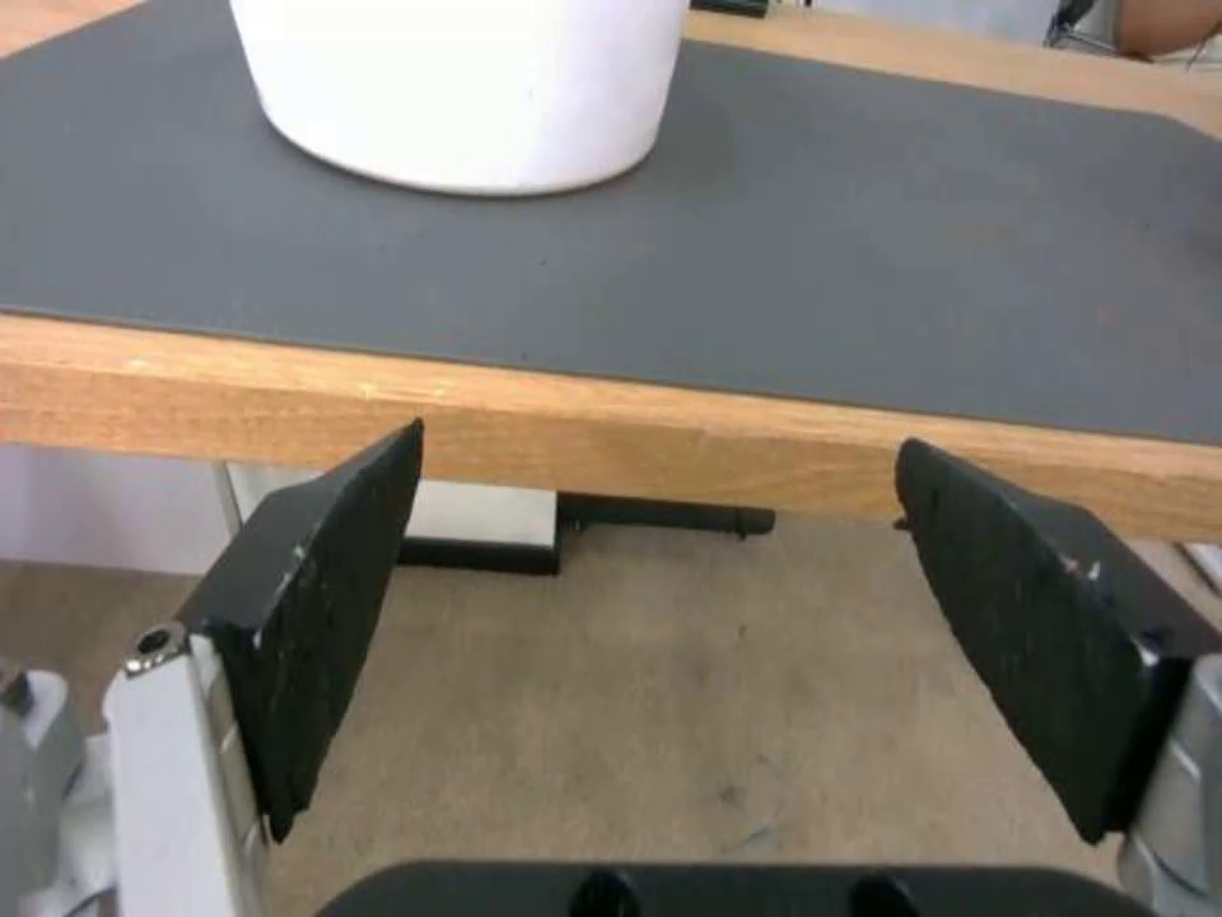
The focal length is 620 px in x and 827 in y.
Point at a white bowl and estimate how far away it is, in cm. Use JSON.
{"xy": [472, 97], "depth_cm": 21.4}
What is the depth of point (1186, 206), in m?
0.355
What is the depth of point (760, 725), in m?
1.001
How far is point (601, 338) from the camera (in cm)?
19.1
